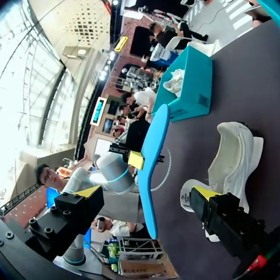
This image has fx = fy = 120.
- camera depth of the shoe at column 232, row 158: 216 millimeters
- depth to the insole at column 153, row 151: 177 millimeters
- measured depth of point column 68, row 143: 6785 millimeters
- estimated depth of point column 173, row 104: 449 millimeters
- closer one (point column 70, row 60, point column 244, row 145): point column 244, row 145
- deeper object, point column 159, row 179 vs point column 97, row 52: point column 97, row 52
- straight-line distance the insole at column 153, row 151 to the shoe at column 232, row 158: 192 millimeters
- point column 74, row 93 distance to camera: 6005 millimeters
